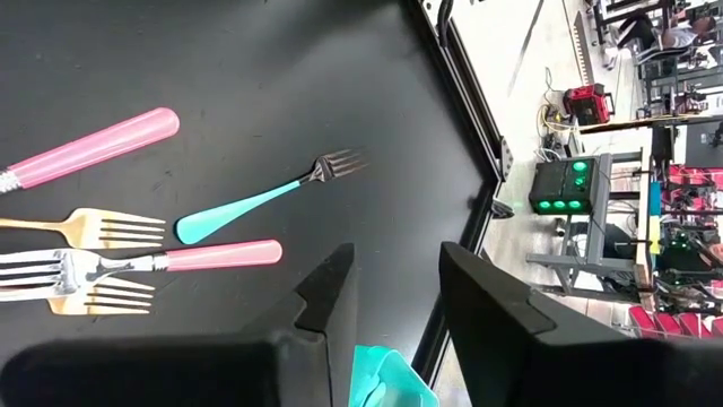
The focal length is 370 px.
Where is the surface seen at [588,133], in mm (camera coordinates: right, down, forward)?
(2315, -724, 3702)

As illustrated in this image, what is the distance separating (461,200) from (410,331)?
0.757 ft

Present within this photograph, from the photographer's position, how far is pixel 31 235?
0.204 meters

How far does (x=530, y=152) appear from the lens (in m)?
3.143

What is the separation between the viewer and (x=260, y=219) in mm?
315

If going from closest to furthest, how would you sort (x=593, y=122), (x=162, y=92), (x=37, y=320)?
1. (x=37, y=320)
2. (x=162, y=92)
3. (x=593, y=122)

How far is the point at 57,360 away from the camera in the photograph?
0.039m

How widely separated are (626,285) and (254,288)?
11.296ft

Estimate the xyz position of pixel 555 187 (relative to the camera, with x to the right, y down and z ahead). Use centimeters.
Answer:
(167.0, -15.7, 312.7)

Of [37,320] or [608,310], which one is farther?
[608,310]

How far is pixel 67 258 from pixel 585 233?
11.772ft

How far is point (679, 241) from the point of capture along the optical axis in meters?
2.720

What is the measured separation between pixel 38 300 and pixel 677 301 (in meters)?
3.516

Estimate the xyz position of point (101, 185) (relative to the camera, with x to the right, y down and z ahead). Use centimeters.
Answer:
(-16.2, -1.2, 22.9)

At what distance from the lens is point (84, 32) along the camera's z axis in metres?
0.224

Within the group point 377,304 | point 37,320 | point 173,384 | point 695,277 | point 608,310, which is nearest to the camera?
point 173,384

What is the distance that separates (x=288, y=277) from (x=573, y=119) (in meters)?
4.185

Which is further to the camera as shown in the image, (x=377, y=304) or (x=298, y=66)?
(x=377, y=304)

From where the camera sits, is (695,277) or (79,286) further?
(695,277)

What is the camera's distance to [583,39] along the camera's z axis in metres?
3.916

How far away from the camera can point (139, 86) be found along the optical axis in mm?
246

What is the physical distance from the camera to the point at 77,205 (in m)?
0.220

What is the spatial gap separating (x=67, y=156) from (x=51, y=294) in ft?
0.264
